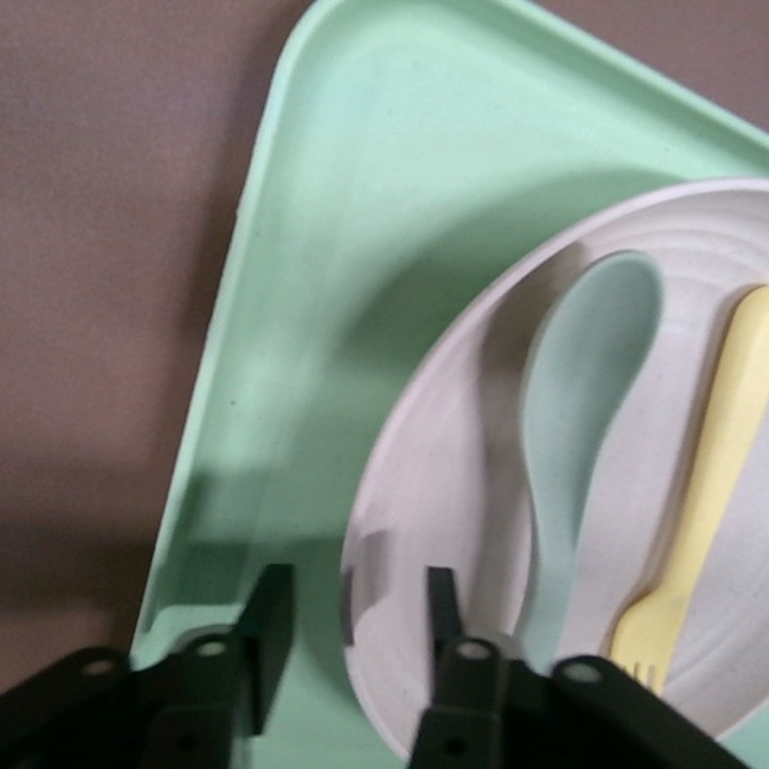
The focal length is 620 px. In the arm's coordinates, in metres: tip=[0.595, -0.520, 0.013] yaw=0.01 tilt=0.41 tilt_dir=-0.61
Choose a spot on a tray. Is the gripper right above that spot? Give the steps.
Tray: pixel (346, 289)
Going straight down, the gripper lands at: (358, 626)
Gap right in the picture ≈ 0.003 m
Gap up in the picture ≈ 0.088 m
Picture right, in the arm's axes = (cos(yaw), sin(yaw)) = (cos(0.01), sin(0.01)) = (1.000, 0.010)
Picture up, in the arm's axes = (-sin(yaw), cos(yaw)) = (-0.010, 1.000)
Move = gap right * picture right + gap up * picture up = 0.003 * (1.000, 0.010) + 0.088 * (-0.010, 1.000) = (0.002, 0.088) m
Goal = tip + move = (0.595, -0.520) + (0.002, 0.088) = (0.597, -0.432) m
Distance to move = sqrt(0.002^2 + 0.088^2) = 0.088 m
Lined up (within 0.02 m)? 0.088 >= 0.02, so no
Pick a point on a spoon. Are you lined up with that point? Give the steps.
Spoon: pixel (577, 402)
Going straight down, the gripper lands at: (358, 626)
Gap right in the picture ≈ 0.054 m
Gap up in the picture ≈ 0.060 m
Picture right, in the arm's axes = (cos(yaw), sin(yaw)) = (cos(0.01), sin(0.01)) = (1.000, 0.010)
Picture up, in the arm's axes = (-sin(yaw), cos(yaw)) = (-0.010, 1.000)
Move = gap right * picture right + gap up * picture up = 0.054 * (1.000, 0.010) + 0.060 * (-0.010, 1.000) = (0.053, 0.061) m
Goal = tip + move = (0.595, -0.520) + (0.053, 0.061) = (0.648, -0.459) m
Distance to move = sqrt(0.053^2 + 0.061^2) = 0.081 m
Lined up (within 0.02 m)? 0.081 >= 0.02, so no
